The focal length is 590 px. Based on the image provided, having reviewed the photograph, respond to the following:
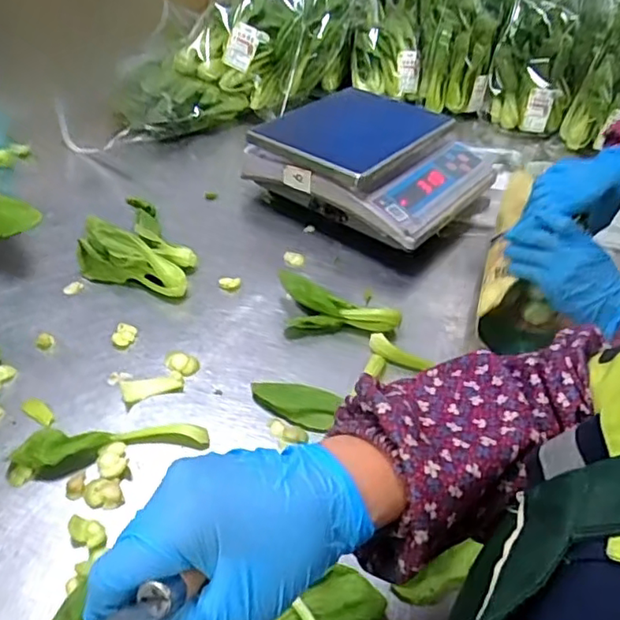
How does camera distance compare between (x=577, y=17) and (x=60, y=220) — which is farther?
(x=577, y=17)

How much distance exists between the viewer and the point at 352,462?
1.017 ft

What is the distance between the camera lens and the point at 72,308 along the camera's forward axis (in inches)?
28.22

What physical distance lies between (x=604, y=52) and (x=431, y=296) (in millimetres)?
704

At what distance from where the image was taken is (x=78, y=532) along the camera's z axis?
19.56 inches

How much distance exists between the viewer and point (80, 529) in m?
0.50

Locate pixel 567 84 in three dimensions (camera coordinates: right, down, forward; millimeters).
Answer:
(503, -441, 1155)

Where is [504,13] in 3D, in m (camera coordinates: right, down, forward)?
(0.375, -0.571, 1.140)

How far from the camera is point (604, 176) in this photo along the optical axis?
708 mm

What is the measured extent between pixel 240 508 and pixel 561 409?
0.20m

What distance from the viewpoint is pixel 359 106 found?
96.3cm

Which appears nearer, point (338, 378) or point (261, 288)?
point (338, 378)

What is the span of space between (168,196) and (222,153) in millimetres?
162

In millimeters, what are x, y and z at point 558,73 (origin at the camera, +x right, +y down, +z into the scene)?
(484, -460, 1151)

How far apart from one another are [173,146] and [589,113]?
30.59 inches

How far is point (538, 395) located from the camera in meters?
0.34

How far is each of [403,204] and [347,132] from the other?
0.17 m

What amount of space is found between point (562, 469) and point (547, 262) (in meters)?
0.44

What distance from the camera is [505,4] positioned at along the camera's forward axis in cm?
113.9

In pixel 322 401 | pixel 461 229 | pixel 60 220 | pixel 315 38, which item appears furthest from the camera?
pixel 315 38

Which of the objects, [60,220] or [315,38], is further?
[315,38]

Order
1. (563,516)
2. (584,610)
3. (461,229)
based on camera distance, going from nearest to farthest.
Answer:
(584,610)
(563,516)
(461,229)

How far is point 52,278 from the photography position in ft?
2.47
